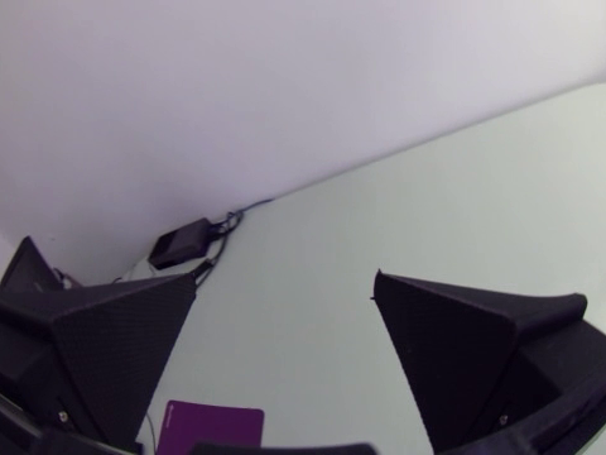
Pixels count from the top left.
Measured from the camera, point (x=54, y=202) is 0.876m away.
The actual distance between point (x=44, y=212) and point (x=160, y=28) is close to 1.067m.
Checking point (x=418, y=168) against point (x=171, y=173), the farther from the camera turns out to be point (x=171, y=173).
In camera coordinates, point (x=268, y=202) has a depth of 0.819m.
The camera is separated from point (x=44, y=212) by 0.926m.
The range from the camera to point (x=160, y=28) is 0.469m.
The range from the camera to point (x=177, y=164) is 0.743m.
